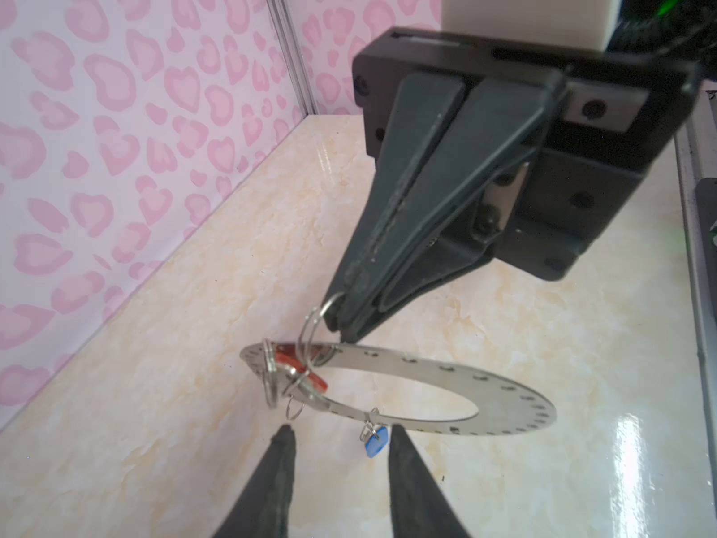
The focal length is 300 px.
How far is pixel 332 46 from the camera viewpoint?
69.4 cm

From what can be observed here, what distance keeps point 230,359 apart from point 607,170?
39.9cm

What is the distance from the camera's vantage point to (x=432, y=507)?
64 mm

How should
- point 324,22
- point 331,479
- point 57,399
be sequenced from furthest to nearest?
point 324,22 → point 57,399 → point 331,479

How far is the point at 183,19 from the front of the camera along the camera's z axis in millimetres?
513

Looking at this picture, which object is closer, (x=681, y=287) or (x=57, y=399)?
(x=681, y=287)

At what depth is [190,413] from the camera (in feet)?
1.133

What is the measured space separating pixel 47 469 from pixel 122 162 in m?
0.416

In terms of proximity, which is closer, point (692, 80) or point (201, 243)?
point (692, 80)

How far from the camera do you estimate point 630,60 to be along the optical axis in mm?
88

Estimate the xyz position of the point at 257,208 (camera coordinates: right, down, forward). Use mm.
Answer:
(-199, -110, 577)

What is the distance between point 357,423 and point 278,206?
39.9 cm

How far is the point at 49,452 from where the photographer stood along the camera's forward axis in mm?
349

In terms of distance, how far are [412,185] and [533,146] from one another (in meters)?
0.037

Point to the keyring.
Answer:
(501,396)

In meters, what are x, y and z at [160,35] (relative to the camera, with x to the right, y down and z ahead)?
(-0.338, -0.371, 0.487)

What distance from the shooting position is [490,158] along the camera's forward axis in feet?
0.271

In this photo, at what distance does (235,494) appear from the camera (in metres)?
0.286
